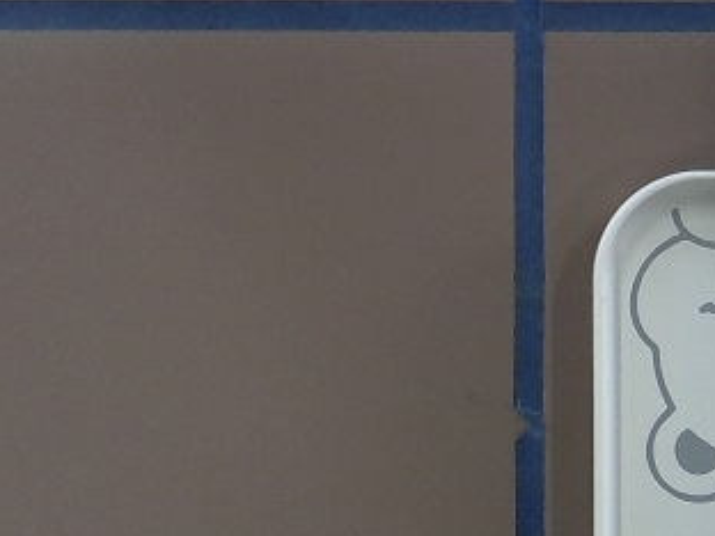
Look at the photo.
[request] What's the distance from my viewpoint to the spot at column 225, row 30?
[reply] The spot at column 225, row 30 sits about 14.1 inches away.
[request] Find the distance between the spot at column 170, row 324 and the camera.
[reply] Around 14.0 inches.
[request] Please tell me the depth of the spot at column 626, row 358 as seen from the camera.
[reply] Around 13.9 inches.
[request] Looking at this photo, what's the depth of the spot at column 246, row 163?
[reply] It's 14.0 inches away.
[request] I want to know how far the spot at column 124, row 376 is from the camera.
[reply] 14.0 inches.
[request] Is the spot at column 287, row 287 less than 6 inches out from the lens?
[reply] no
